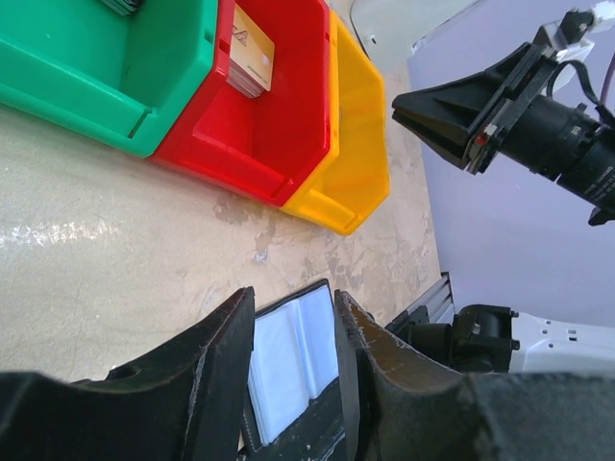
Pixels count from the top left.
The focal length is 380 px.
[INFO] Euclidean distance pixel (89, 362) to pixel (489, 84) (meters): 0.355
[INFO] pixel (489, 84) camera depth (meters): 0.315
[INFO] 3D distance between pixel (383, 377) and pixel (38, 157) (meters): 0.215
[INFO] pixel (89, 362) depth estimate (meters): 0.204
[INFO] pixel (38, 157) or pixel (383, 377) farther away: pixel (38, 157)
[INFO] estimated depth of pixel (191, 114) (meters): 0.216
[INFO] line length pixel (391, 298) to pixel (101, 198) (meters): 0.435
[INFO] pixel (391, 298) depth value (meters): 0.562
